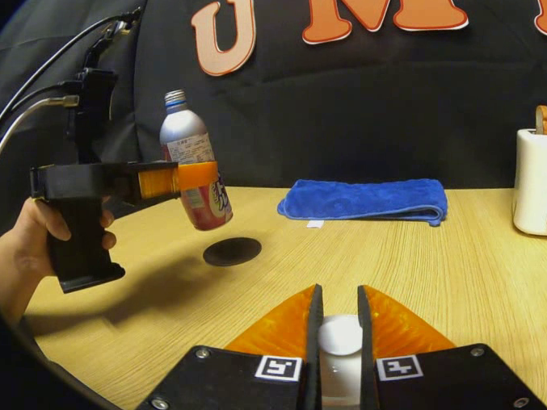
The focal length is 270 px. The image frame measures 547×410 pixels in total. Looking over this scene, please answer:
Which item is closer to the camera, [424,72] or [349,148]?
[424,72]

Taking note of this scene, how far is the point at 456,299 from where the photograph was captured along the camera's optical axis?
0.618 ft

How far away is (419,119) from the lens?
397 mm

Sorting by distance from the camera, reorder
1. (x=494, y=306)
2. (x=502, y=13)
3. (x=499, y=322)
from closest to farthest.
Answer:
(x=499, y=322)
(x=494, y=306)
(x=502, y=13)

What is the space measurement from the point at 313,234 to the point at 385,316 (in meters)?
0.29

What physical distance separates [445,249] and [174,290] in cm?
36.0

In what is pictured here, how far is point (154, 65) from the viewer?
76.1cm

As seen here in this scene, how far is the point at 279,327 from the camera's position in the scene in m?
0.11

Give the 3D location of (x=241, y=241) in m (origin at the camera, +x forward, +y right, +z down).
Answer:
(0.422, -0.054, 0.069)

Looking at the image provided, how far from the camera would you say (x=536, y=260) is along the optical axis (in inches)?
6.85

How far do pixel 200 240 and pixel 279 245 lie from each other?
0.15m

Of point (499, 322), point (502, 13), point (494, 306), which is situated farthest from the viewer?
point (502, 13)

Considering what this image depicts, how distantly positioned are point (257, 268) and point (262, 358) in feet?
0.86

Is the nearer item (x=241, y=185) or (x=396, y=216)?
(x=396, y=216)

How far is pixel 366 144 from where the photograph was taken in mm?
485

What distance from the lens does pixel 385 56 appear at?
37.1 cm

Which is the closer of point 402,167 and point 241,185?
point 402,167

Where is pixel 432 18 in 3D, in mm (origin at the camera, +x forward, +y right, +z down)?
(276, 263, -383)

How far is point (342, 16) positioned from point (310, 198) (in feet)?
1.42

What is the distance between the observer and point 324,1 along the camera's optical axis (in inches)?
14.66

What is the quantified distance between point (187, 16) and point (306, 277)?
2.986 ft

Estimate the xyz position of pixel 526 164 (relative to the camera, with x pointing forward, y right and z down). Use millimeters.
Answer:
(203, 315, -50)

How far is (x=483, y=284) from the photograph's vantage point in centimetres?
18.8
